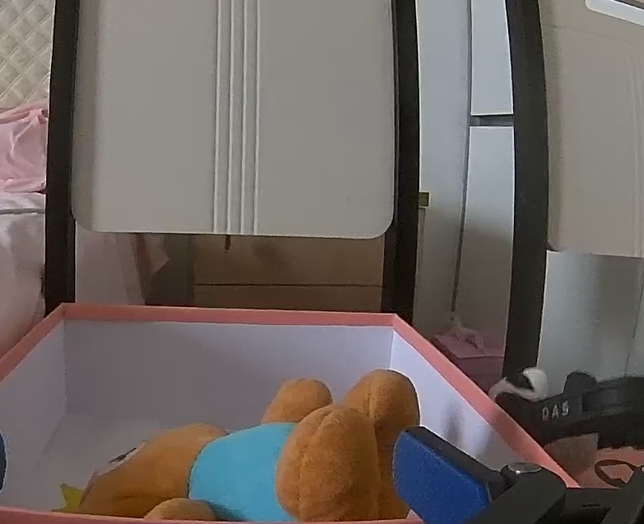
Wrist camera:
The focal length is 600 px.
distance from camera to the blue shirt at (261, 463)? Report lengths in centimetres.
25.9

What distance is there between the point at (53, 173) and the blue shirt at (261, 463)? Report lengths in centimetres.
36.1

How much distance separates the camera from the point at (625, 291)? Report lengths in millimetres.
918

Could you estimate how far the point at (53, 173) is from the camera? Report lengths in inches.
19.6

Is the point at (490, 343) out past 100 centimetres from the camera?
yes

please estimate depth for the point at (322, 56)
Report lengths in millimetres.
543

